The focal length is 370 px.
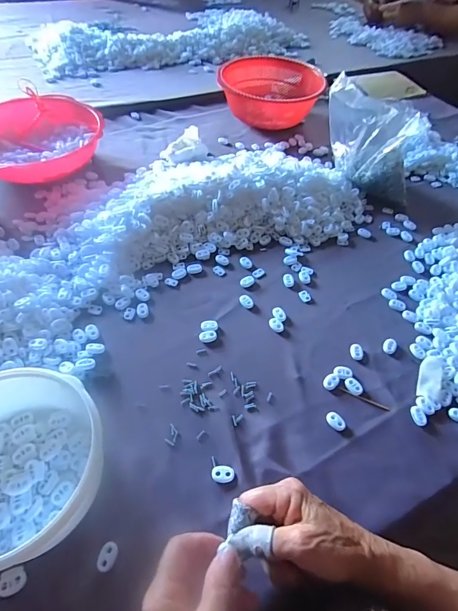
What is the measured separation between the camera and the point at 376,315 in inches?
20.69

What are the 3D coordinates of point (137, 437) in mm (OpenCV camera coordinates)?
(-99, 142, 397)

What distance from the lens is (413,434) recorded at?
42.1 centimetres

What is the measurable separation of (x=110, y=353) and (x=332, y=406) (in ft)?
0.905

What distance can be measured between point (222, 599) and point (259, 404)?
0.194m

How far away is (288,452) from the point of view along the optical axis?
15.55 inches

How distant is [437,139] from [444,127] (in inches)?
5.35

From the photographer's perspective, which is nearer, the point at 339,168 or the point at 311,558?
the point at 311,558

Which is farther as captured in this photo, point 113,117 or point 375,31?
point 375,31

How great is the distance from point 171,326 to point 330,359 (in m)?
0.212

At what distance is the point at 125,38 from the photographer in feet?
3.108

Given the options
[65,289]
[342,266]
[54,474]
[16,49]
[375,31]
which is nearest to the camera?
[54,474]

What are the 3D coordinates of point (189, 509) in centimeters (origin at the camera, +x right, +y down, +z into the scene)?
(-3.9, 19.8, 36.0)

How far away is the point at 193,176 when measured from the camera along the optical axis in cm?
60.4

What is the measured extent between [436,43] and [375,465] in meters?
1.316

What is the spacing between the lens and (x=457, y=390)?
0.450m

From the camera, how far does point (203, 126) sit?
2.665 ft

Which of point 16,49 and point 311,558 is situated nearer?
point 311,558

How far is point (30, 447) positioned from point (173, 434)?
144mm

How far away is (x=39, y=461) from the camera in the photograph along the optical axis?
0.367 metres

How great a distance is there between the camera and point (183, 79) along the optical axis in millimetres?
927

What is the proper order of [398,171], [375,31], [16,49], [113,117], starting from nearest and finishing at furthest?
[398,171] → [113,117] → [16,49] → [375,31]

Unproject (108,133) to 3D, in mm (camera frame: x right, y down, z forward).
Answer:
(-250, -357, 766)
